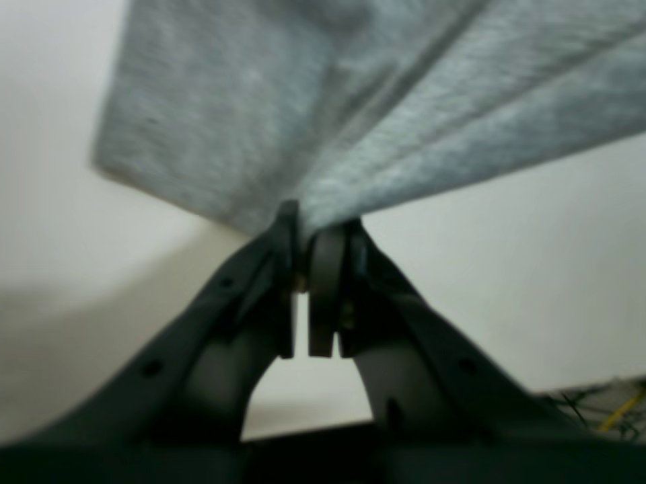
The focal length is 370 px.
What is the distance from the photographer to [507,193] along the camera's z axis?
163mm

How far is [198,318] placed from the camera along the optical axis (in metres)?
0.07

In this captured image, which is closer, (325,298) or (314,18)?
(325,298)

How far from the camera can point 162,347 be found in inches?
2.56

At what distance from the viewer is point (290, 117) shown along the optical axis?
17.1 cm

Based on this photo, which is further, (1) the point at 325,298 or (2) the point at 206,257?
(2) the point at 206,257

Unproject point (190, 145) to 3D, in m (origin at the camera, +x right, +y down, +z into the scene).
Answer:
(-0.066, -0.048, 0.181)

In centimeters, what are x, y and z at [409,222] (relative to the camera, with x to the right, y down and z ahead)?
(4.1, -0.9, 17.4)

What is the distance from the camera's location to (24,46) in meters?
0.19

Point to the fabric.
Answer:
(387,101)

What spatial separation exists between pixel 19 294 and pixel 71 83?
13.0 centimetres

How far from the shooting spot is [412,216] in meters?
0.17

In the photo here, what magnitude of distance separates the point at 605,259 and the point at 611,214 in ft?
0.06

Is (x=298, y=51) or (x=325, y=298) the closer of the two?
(x=325, y=298)

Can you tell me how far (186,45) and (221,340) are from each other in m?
0.16

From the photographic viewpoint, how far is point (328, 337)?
9.7 cm

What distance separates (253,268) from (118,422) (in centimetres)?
4.4

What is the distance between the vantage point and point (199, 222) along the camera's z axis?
189mm
